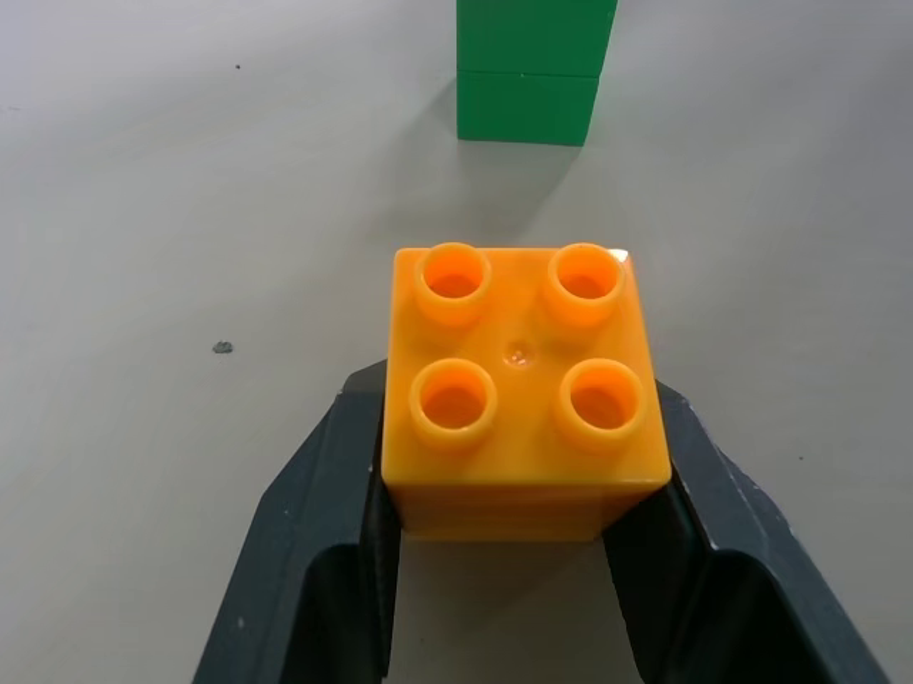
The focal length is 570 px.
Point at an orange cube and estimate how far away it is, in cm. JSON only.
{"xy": [524, 433], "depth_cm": 6.8}
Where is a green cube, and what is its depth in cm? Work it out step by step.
Location: (511, 107)
Endpoints: (458, 105), (591, 111)
Apparent size = sqrt((591 - 458)**2 + (111 - 105)**2) = 133 px
Real size ~ 3.3 cm
Distance = focal length * real size / apparent size = 570 * 3.3 / 133 = 14.1 cm
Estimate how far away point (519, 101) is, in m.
0.137
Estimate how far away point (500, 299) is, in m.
0.077
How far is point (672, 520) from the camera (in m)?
0.065
